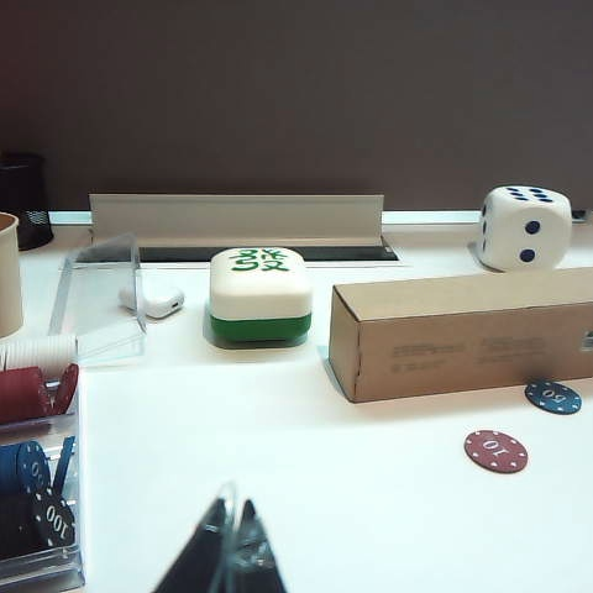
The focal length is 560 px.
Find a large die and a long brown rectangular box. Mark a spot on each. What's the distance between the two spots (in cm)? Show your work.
Large die: at (526, 221), depth ≈ 60.1 cm
Long brown rectangular box: at (486, 330), depth ≈ 40.3 cm
Offset in the image plane ≈ 15.4 cm
Depth offset = 60.1 - 40.3 = 19.8 cm
Distance = √(offset in the image plane² + depth offset²) = √(15.4² + 19.8²) = 25.1 cm
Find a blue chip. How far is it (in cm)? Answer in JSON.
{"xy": [551, 395], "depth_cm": 41.5}
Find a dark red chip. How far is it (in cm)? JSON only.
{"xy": [493, 450], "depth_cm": 36.0}
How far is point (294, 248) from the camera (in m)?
0.694
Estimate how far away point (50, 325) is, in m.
0.506
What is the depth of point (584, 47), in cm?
68.1
